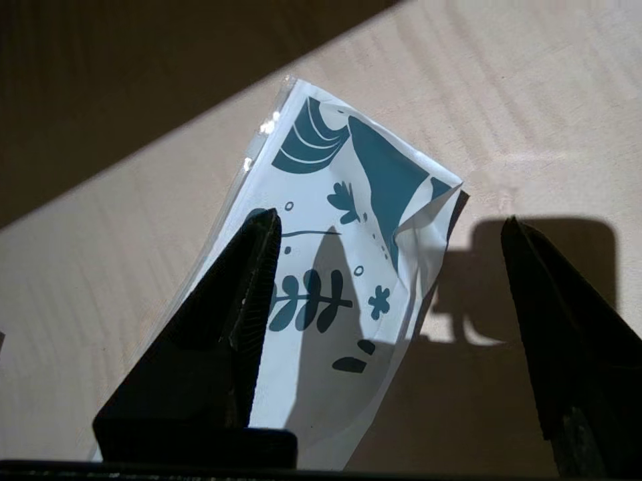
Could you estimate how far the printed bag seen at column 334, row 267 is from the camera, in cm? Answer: 17.6 centimetres
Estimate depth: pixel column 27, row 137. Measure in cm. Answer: 26.1 centimetres
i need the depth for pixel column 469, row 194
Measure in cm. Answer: 16.7 centimetres
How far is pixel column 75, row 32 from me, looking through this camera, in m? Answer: 0.255 metres
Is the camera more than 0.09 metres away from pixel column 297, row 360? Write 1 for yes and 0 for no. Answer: 1
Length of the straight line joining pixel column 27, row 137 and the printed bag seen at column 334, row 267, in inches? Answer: 8.1 inches
